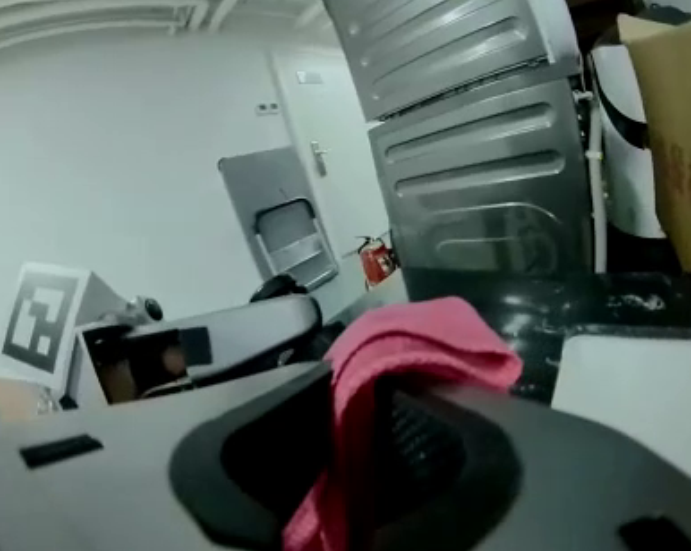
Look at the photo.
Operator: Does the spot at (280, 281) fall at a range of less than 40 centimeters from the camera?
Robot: Yep
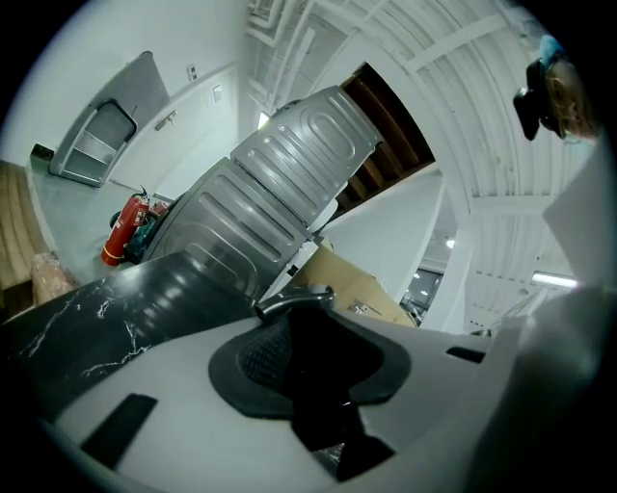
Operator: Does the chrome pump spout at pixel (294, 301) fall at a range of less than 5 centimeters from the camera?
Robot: Nope
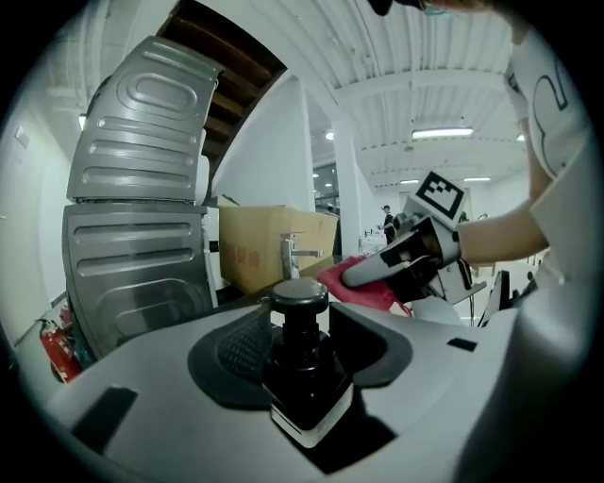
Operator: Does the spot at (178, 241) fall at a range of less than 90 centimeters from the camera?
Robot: Yep
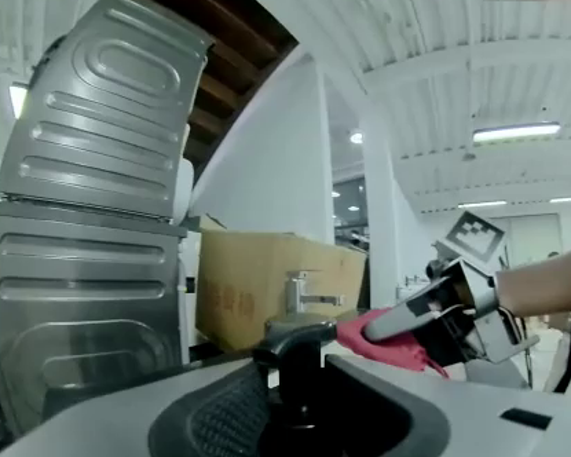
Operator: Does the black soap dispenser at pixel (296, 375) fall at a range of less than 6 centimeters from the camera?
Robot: Nope
